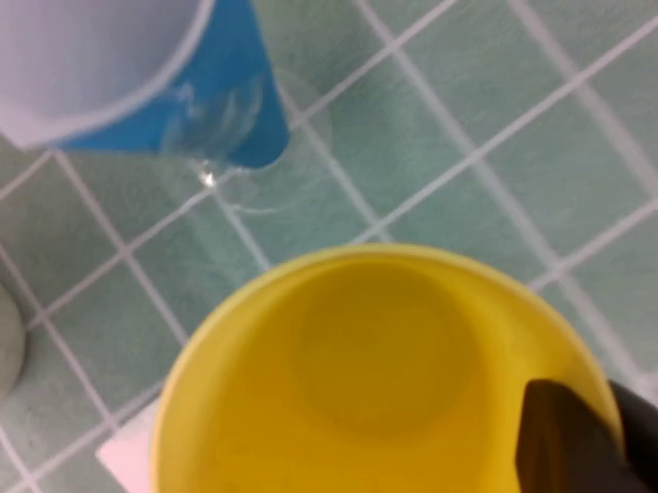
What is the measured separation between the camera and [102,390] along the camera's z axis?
25.7 cm

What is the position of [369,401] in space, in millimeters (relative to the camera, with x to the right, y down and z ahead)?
(13, 39, 165)

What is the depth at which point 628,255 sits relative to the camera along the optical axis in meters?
0.240

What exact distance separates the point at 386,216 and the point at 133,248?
0.345 ft

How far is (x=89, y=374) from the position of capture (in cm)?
25.8

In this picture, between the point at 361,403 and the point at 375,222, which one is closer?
the point at 361,403

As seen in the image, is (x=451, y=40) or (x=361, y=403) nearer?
(x=361, y=403)

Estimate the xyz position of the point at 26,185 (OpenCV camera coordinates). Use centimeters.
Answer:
(-12.4, -3.0, 26.4)

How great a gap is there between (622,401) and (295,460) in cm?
7.9

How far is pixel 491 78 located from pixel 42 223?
0.634ft

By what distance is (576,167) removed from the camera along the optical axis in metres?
0.242

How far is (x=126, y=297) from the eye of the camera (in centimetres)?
25.8

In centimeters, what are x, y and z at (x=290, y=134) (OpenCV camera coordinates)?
(-1.2, -5.0, 25.3)

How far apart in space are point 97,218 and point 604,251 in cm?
20.4

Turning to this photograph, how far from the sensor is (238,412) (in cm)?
14.3

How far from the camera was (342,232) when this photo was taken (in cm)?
25.0

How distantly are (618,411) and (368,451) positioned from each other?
0.078m

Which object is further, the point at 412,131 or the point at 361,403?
the point at 412,131

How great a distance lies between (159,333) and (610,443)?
198mm

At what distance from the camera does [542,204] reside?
0.798 feet

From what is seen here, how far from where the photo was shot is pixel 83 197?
262 mm
